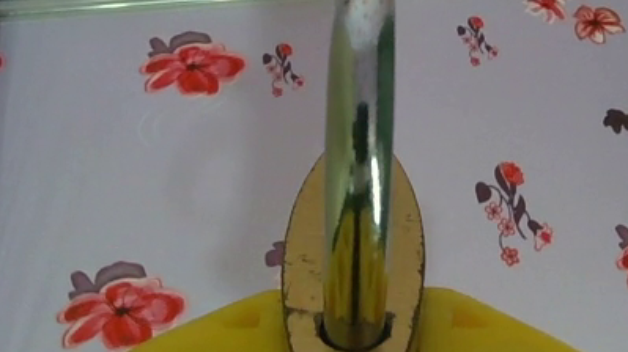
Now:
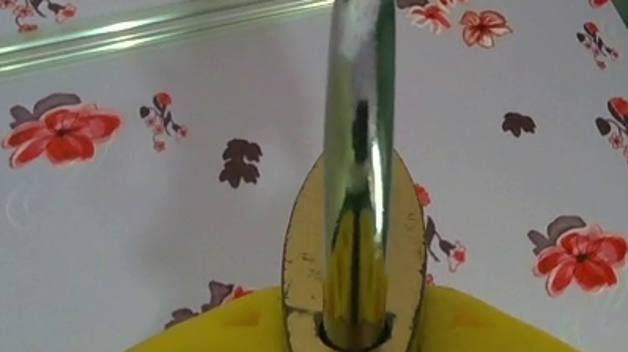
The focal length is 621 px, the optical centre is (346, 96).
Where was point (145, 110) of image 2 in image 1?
[268, 58]
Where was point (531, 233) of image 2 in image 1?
[619, 227]
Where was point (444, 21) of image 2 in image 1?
[558, 12]
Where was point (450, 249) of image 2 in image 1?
[538, 229]
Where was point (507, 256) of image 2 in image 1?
[592, 246]
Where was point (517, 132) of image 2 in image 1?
[617, 129]
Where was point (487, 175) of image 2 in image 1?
[582, 165]
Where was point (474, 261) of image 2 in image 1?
[559, 244]
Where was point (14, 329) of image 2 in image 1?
[136, 233]
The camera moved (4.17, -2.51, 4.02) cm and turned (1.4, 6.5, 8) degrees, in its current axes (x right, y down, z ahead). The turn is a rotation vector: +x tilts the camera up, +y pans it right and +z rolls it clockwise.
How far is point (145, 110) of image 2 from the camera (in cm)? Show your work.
Match in image 1: (268, 58)
Lens distortion: small
With the camera's turn undone = (268, 58) rotated by (-1.4, -6.5, -8) degrees = (192, 89)
Disparity in x = 192 - 145 = 47 px
Pixels from centre = 192 - 346 = -154 px
Depth = (focal length × move right - pixels from centre × move ahead) / disparity = (621 × 4.17 - (-154) × 4.02) / 47 = (2589.57 - (-619.08)) / 47 = 3208.65 / 47 = 68.3 cm
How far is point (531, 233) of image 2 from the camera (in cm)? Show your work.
Match in image 1: (619, 227)
Lens distortion: small
With the camera's turn undone = (619, 227) rotated by (-1.4, -6.5, -8) degrees = (556, 204)
Disparity in y = 204 - 233 = -29 px
Pixels from centre = 204 - 96 = 108 px
Depth = (focal length × move down - pixels from centre × move ahead) / disparity = (621 × (-2.51) - 108 × 4.02) / (-29) = (-1558.71 - 434.16) / (-29) = -1992.87 / (-29) = 68.7 cm
